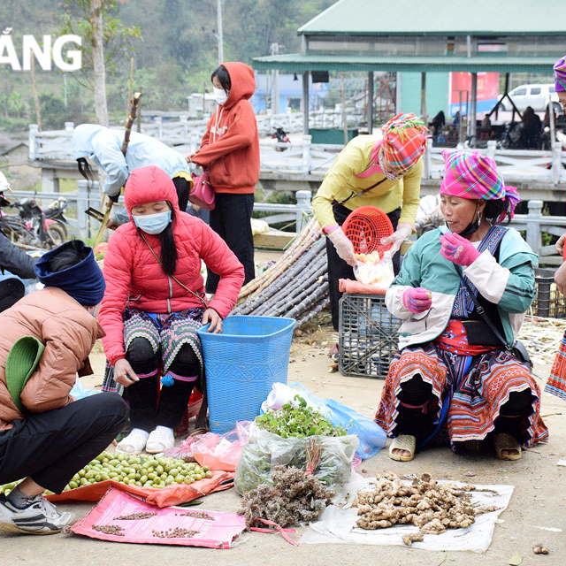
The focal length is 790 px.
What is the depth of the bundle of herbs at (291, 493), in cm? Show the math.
Edge pixels: (243, 495), (332, 495)
Physical size ≈ 37.3 cm
Size in the image = 332 - 243 = 89 px
Depth = focal length · physical size / size in the image = 790 · 37.3 / 89 = 331.1 cm
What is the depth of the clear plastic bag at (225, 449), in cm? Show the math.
Edge pixels: (191, 443), (246, 442)
Physical size ≈ 28.2 cm
Size in the image = √((246 - 191)² + (443 - 442)²) = 55 px
Depth = focal length · physical size / size in the image = 790 · 28.2 / 55 = 405.1 cm
